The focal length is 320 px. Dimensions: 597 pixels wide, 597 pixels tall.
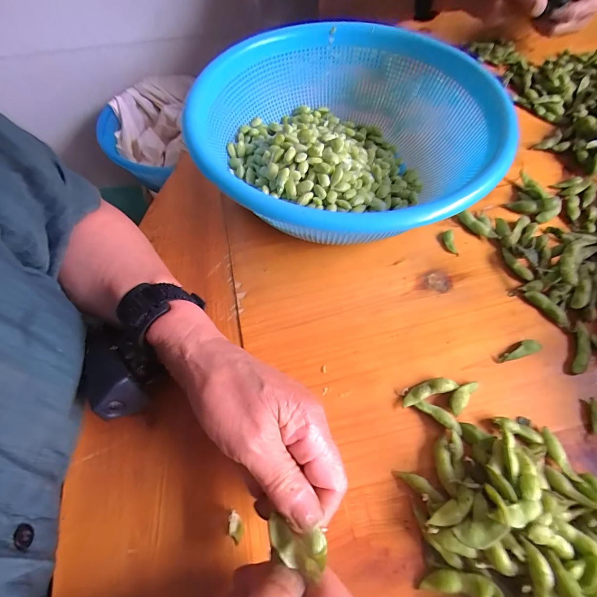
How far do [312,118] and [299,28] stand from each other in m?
0.08

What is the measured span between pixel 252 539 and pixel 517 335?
0.27 meters

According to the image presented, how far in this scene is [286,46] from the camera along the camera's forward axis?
1.090 feet

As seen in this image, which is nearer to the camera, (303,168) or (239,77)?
(303,168)

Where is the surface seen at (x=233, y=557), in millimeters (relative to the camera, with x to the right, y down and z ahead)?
(-43, 169, 207)

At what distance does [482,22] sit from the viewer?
47.2 centimetres

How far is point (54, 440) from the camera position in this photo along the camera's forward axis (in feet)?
0.68

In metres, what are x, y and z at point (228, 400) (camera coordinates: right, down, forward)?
(-0.038, 0.055, 0.173)

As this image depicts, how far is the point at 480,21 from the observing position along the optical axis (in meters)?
0.47

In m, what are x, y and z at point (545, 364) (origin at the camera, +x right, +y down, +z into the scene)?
(0.206, 0.055, 0.265)

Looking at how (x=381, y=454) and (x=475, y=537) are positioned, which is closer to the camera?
(x=475, y=537)

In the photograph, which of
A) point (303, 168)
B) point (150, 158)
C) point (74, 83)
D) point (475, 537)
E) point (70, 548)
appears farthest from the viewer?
point (74, 83)

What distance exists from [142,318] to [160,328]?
0.050 ft

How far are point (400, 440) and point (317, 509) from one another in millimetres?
95

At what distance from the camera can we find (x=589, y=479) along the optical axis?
0.730 feet

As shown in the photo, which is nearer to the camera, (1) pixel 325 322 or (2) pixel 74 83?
(1) pixel 325 322

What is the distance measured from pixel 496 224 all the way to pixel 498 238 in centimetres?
2.3

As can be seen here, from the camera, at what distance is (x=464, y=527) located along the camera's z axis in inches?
7.50

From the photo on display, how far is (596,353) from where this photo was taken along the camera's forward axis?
0.877 feet

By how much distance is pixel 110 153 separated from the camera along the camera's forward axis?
743mm

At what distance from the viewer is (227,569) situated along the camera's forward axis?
204 millimetres

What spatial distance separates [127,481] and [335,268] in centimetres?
24.0

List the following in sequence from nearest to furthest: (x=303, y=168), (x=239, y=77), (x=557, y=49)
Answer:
(x=303, y=168), (x=239, y=77), (x=557, y=49)
